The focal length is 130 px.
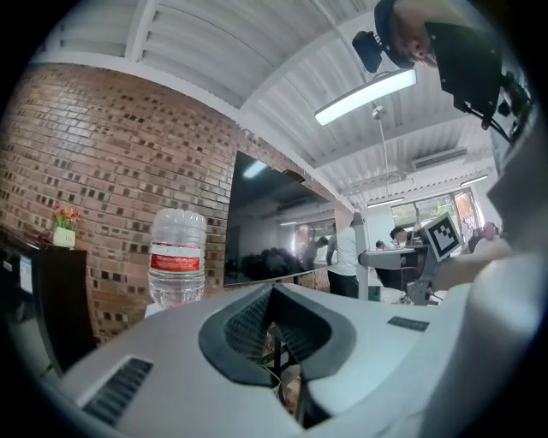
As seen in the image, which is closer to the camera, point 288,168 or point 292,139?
point 288,168

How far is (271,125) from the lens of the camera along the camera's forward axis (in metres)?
1.81

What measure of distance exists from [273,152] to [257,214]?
124.8 centimetres

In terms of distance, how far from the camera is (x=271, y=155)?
5.247 feet

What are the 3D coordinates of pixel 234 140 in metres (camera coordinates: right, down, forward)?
(-0.397, -0.791, 1.201)

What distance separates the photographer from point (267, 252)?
28.75 inches

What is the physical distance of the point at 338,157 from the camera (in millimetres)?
2255

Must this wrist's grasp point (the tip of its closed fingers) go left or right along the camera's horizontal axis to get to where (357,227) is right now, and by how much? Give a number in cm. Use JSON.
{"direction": "right", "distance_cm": 17.7}

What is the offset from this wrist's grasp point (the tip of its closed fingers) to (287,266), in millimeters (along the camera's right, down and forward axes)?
(87, 272, 709)

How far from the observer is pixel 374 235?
13.686 feet

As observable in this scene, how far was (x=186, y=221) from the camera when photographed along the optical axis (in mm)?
490

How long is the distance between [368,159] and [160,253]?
3.60 metres

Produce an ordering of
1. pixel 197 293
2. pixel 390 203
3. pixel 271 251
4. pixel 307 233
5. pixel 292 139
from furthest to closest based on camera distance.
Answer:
pixel 390 203 > pixel 292 139 > pixel 307 233 > pixel 271 251 > pixel 197 293

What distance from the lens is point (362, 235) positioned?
0.24 m

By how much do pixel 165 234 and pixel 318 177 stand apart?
9.072 ft

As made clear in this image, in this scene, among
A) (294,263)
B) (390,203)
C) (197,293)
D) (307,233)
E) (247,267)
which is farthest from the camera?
(390,203)

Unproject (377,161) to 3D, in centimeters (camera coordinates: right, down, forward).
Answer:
(244.2, -130.9, 242.0)

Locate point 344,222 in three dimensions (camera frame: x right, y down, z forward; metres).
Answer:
(2.064, 0.167, 3.452)

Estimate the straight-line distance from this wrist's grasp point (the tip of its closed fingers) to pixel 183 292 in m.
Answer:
0.55

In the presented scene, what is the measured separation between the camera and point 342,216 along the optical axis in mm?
3419

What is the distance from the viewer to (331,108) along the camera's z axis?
42.61 inches

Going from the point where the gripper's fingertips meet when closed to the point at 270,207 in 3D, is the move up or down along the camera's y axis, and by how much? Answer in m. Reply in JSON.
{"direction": "up", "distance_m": 0.114}

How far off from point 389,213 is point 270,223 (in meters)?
5.43

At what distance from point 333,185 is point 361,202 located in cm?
200.4

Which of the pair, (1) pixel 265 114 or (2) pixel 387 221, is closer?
(1) pixel 265 114

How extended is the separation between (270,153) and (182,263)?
1.56 m

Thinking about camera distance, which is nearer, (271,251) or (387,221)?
(271,251)
